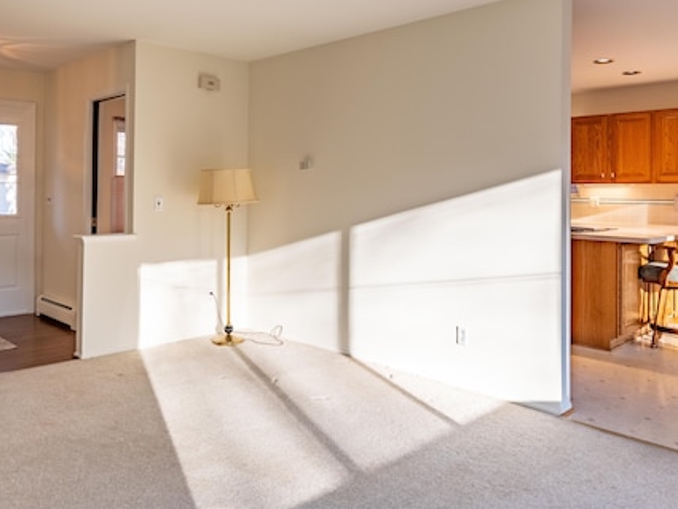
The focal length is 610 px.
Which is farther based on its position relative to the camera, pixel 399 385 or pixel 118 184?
pixel 118 184

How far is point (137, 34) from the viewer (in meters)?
4.66

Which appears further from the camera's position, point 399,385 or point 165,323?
point 165,323

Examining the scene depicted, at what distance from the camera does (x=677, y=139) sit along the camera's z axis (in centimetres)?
579

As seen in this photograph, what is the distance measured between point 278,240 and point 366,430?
2400 millimetres

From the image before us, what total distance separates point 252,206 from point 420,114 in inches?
83.7

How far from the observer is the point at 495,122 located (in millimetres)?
3593

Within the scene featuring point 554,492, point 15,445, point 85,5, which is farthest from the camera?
point 85,5

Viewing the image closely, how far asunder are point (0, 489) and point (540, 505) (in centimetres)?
225

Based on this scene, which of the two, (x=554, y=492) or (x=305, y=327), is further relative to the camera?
(x=305, y=327)

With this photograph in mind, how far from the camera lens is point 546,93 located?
3317mm

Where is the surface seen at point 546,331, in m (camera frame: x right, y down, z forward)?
(1.21, 0.45, 3.46)

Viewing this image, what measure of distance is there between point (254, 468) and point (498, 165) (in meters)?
2.15

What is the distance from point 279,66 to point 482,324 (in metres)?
2.88

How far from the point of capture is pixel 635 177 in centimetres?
617

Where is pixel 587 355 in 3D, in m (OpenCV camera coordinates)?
(1.97, 0.80, 4.67)

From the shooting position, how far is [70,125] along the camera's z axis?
5960mm

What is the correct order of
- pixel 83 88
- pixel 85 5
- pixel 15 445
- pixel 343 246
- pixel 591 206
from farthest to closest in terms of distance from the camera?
pixel 591 206, pixel 83 88, pixel 343 246, pixel 85 5, pixel 15 445

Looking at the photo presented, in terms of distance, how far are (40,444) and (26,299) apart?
3.75 meters

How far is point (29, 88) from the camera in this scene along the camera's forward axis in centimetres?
636

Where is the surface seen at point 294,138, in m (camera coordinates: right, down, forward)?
(-0.37, -0.98, 5.12)

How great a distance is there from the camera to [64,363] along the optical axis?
4689 mm

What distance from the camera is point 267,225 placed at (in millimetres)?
5435
